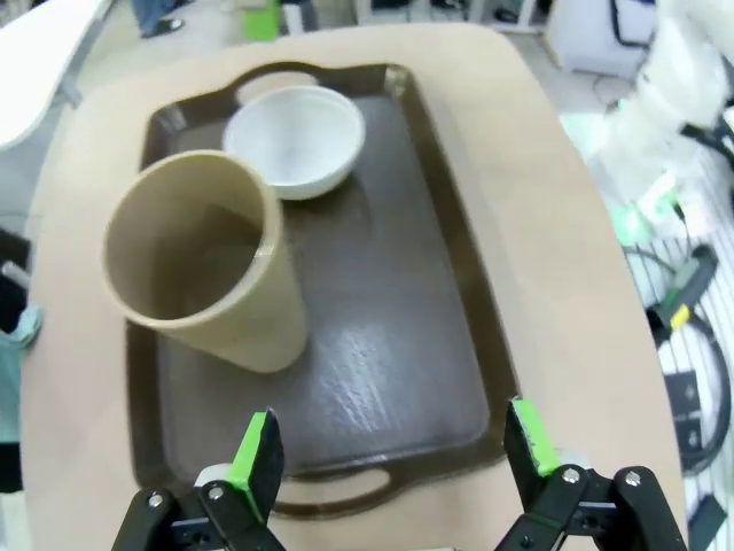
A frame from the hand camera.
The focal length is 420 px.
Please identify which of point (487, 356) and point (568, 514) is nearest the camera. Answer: point (568, 514)
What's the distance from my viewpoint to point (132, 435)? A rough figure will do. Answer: roughly 26cm
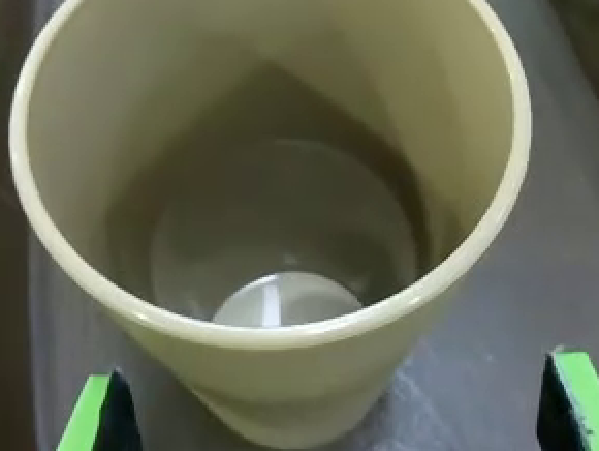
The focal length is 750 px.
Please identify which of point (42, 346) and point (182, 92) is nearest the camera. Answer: point (182, 92)
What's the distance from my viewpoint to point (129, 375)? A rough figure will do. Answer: roughly 26cm
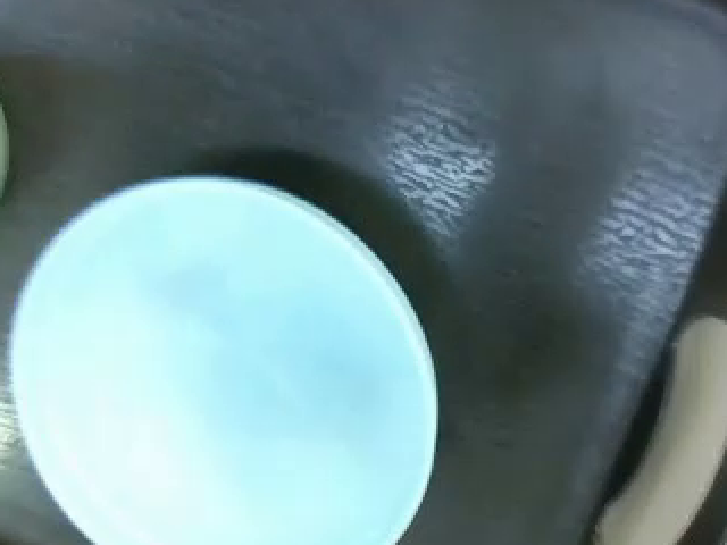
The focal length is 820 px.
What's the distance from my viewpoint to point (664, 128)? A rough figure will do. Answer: roughly 22cm
